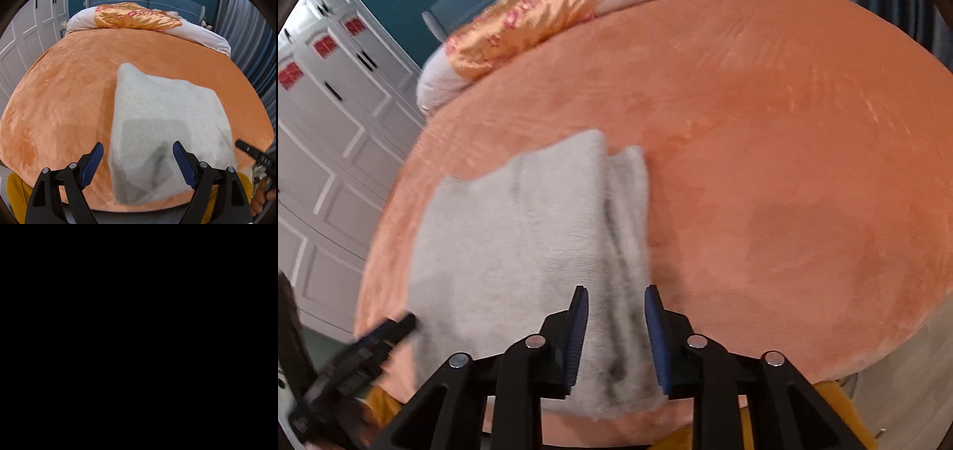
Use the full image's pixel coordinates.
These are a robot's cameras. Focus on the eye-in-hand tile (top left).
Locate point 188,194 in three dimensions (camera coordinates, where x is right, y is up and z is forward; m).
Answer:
(0.097, -0.154, 0.148)

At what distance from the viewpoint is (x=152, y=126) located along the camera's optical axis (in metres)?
0.140

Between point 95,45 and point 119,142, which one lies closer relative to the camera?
point 119,142

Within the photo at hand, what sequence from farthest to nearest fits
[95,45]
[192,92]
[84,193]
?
[95,45] > [192,92] > [84,193]

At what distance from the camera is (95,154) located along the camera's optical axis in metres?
0.092

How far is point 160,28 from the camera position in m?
0.623

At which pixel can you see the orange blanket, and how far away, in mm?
(69, 96), 238 mm

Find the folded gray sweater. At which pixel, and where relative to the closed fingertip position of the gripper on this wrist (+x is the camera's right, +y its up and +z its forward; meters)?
[165, 131], offset (0.036, 0.013, 0.009)

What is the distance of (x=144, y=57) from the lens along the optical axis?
36.7 cm

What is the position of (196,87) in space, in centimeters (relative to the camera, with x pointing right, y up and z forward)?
(12.7, 6.1, 20.8)

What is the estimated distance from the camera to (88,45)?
0.415 meters

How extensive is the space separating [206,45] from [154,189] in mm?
1130

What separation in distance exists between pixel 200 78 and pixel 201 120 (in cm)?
26.0

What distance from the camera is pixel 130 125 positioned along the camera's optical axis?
0.138 metres

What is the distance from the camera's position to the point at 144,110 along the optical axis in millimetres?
149

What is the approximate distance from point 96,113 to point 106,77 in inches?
4.80

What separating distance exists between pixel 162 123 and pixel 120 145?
6.3 centimetres

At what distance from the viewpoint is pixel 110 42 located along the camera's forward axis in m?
0.441

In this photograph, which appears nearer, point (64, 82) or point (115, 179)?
point (115, 179)
